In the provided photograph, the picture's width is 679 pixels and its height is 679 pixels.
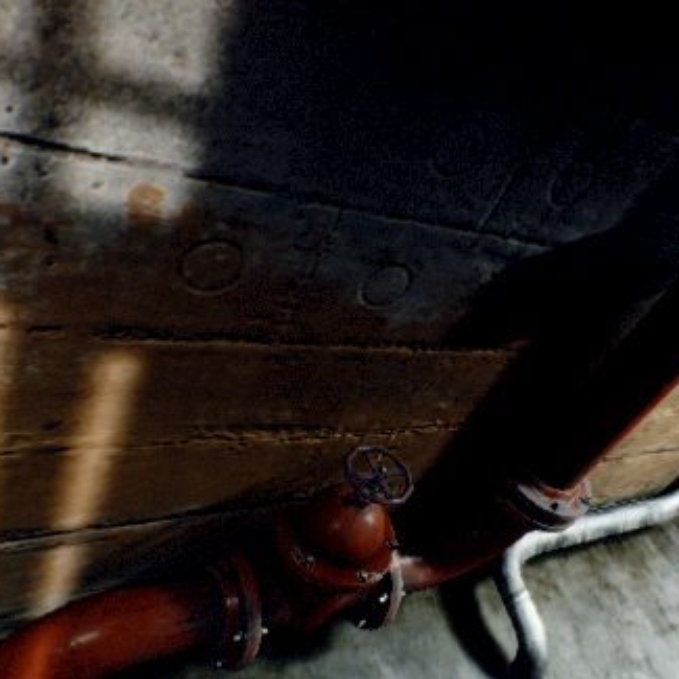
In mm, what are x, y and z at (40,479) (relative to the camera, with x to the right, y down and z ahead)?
(-605, 300, 1469)

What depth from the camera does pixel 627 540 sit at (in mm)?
3391

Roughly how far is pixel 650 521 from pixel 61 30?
331cm

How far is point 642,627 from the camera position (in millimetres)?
2939

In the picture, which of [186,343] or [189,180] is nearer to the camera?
[189,180]

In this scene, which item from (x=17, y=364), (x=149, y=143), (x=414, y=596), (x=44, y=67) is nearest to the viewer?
(x=44, y=67)

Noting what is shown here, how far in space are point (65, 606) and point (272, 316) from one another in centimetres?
106

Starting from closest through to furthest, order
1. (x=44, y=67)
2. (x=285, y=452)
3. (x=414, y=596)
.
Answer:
(x=44, y=67)
(x=285, y=452)
(x=414, y=596)

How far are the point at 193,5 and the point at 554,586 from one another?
111 inches

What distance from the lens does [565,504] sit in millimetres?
2188

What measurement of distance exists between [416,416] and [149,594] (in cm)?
88

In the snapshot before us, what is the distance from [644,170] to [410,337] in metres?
0.65

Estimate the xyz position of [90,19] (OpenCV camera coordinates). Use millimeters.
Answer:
(-287, -375, 907)

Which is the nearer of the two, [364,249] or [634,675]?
[364,249]

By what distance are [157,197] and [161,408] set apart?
507 millimetres

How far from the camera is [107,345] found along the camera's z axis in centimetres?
128

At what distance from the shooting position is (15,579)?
5.57 ft

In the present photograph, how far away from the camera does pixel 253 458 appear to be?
67.3 inches

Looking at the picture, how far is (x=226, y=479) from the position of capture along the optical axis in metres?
1.73

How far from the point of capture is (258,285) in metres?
1.30

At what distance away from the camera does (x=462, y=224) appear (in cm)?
138

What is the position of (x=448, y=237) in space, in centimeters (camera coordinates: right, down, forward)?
(23, -21, 139)

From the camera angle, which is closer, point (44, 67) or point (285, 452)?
point (44, 67)
